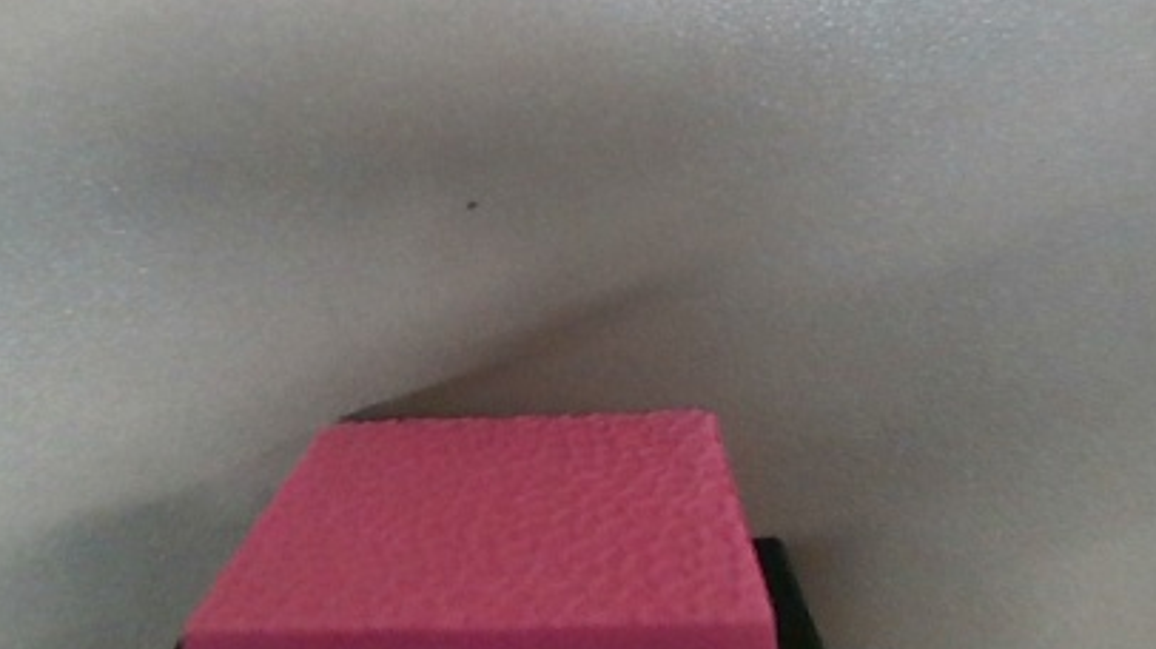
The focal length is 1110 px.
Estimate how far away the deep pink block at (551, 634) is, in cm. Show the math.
Actual span ≈ 5.9 cm
Opposite edges: (186, 634), (773, 634)
Apparent span = 773 - 186 = 587 px
Depth = focal length · actual span / apparent span = 1110 · 5.9 / 587 = 11.2 cm
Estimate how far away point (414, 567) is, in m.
0.12
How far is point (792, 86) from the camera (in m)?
0.16
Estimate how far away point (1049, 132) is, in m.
0.16
